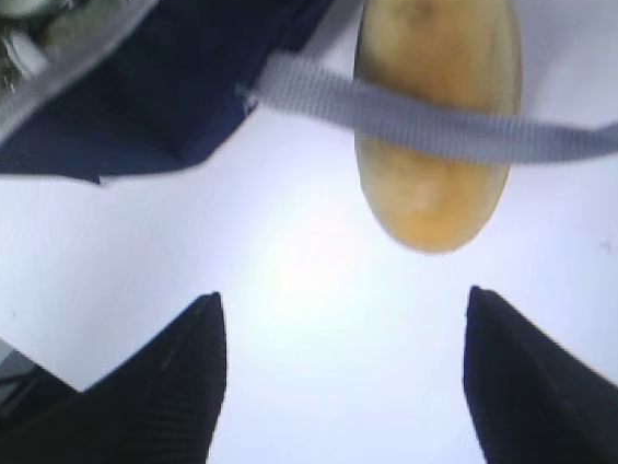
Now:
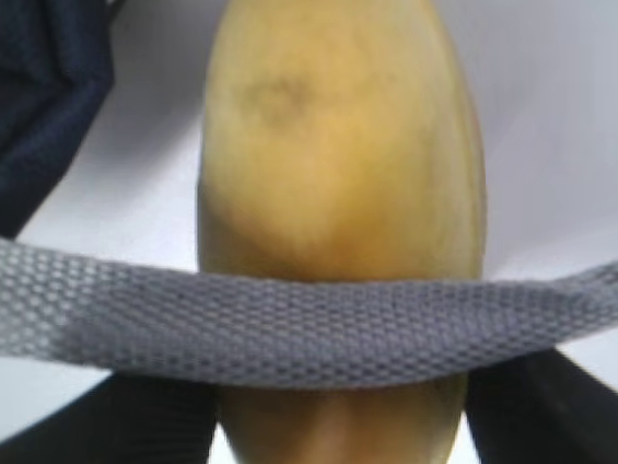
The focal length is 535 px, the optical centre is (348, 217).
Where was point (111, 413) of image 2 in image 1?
on the gripper
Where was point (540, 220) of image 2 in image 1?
[568, 100]
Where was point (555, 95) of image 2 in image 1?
[581, 13]
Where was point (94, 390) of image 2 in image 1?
on the gripper
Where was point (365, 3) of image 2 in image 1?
out of view
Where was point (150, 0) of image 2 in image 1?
out of view
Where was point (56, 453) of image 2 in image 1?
on the gripper
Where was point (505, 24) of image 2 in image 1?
out of view
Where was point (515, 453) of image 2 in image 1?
on the gripper
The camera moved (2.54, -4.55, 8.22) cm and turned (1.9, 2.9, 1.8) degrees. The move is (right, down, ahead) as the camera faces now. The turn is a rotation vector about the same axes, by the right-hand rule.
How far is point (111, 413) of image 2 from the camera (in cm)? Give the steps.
Same point in image 1: it moves with the camera, so can't triangulate
Depth by eye ~ 7.4 cm
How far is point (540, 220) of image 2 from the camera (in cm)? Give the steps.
Same point in image 1: (568, 100)
Lens distortion: small
Corrected for the turn = (568, 100) rotated by (-1.9, -2.9, -1.8) degrees = (532, 114)
Parallax in y = 114 - 220 = -106 px
Pixels from centre = 114 - 217 = -103 px
Depth = (focal length * move down - pixels from centre * move ahead) / parallax = (535 * (-4.55) - (-103) * 8.22) / (-106) = (-2434.25 - (-846.66)) / (-106) = -1587.59 / (-106) = 15.0 cm
